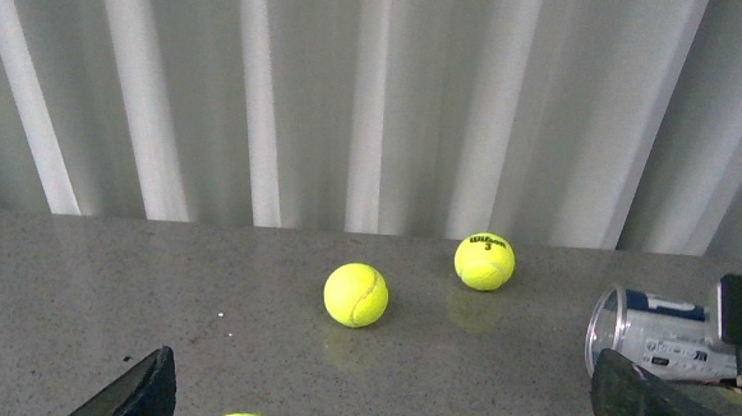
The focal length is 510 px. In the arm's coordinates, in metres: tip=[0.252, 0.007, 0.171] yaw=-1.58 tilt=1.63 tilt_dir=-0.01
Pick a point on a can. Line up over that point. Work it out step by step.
Can: at (660, 332)
Spot straight below the gripper: below the image
Gap right in the image ≈ 0.219 m
Gap up in the image ≈ 0.207 m
Image right, in the arm's axes = (cos(yaw), sin(yaw)) = (cos(-1.58), sin(-1.58)) = (-0.009, -1.000)
Image up, in the arm's axes = (-sin(yaw), cos(yaw)) = (1.000, -0.009)
Move = gap right × image right + gap up × image up = 0.219 × (-0.009, -1.000) + 0.207 × (1.000, -0.009) = (0.205, -0.221) m
Goal = tip + move = (0.252, 0.007) + (0.205, -0.221) = (0.457, -0.214) m
Distance to move = √(0.205² + (-0.221)²) = 0.301 m
Lined up before moving (within 0.02 m)? 0.301 ≥ 0.02, so no
